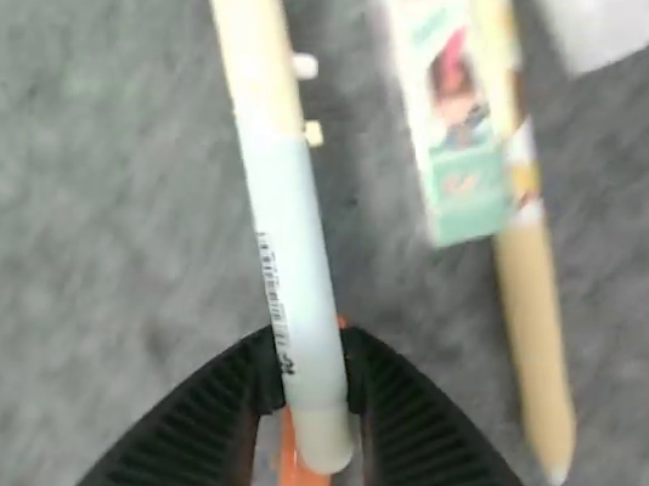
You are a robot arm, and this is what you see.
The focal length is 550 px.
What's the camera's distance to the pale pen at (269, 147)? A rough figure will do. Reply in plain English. Approximately 0.11 m.
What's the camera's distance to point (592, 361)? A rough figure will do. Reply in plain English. Approximately 0.14 m.
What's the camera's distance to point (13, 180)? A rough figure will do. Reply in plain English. Approximately 0.11 m.
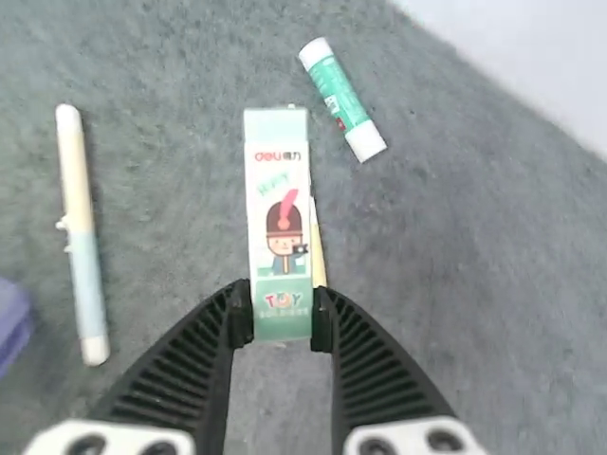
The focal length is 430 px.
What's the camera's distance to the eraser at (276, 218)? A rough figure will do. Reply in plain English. Approximately 0.13 m.
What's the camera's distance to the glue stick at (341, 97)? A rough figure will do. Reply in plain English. Approximately 0.28 m.
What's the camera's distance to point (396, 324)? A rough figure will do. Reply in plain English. Approximately 0.28 m.
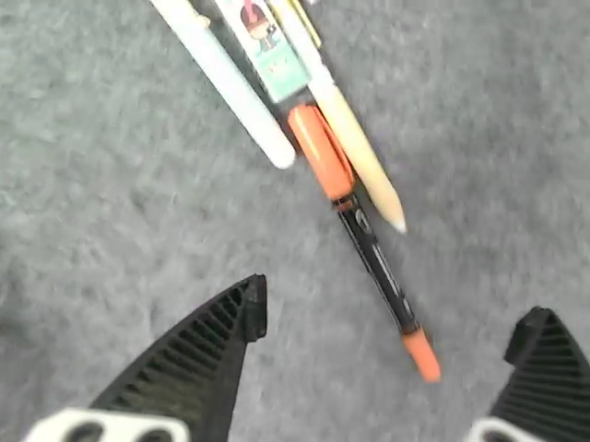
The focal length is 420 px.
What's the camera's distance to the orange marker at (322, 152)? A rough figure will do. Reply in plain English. Approximately 0.18 m.
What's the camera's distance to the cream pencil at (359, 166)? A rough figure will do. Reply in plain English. Approximately 0.19 m.
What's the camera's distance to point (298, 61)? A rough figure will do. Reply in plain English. Approximately 0.18 m.
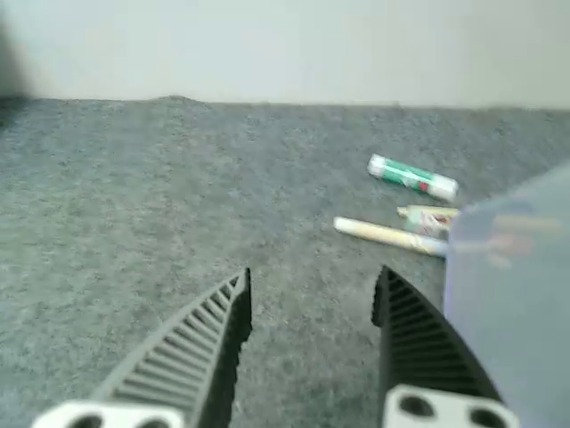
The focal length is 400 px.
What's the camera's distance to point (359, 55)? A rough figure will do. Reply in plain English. Approximately 0.43 m.
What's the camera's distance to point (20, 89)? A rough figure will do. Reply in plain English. Approximately 0.39 m.
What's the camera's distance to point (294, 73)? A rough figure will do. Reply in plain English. Approximately 0.42 m.
